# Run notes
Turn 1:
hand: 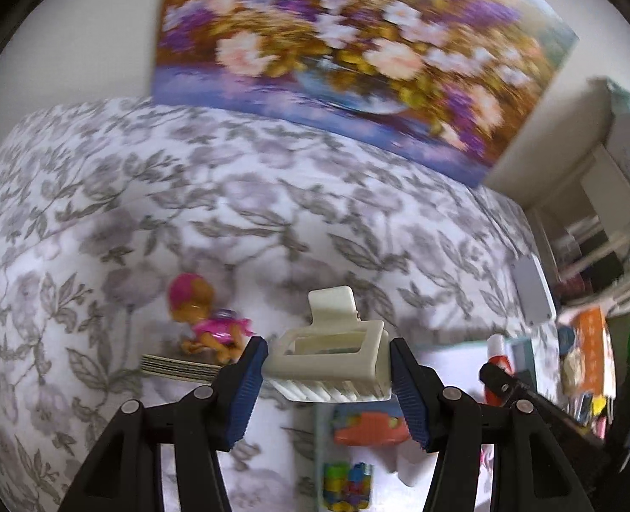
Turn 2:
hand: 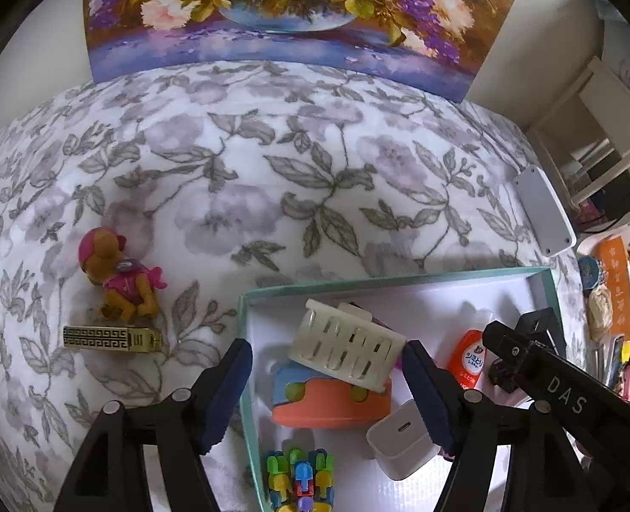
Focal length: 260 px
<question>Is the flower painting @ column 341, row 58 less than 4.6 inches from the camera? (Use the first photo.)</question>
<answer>no</answer>
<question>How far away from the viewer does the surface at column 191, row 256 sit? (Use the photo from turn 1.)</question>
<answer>8.8 inches</answer>
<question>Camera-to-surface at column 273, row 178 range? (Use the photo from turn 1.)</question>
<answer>11.5 inches</answer>
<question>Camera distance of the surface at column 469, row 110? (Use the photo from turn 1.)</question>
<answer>11.8 inches</answer>
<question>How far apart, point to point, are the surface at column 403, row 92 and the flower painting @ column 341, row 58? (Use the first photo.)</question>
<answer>3.9 inches</answer>
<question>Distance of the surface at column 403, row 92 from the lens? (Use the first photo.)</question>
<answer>12.0 inches</answer>
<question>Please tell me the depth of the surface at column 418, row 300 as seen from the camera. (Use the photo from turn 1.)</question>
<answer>10.4 inches</answer>
